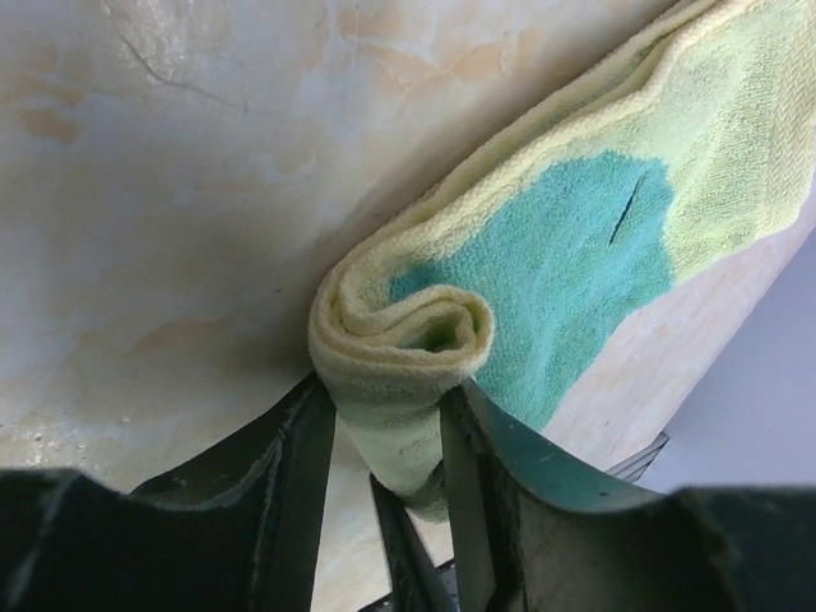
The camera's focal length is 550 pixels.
does the yellow-and-teal towel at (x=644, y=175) fall within 18 cm of gripper tips
(Y/N)
=> Y
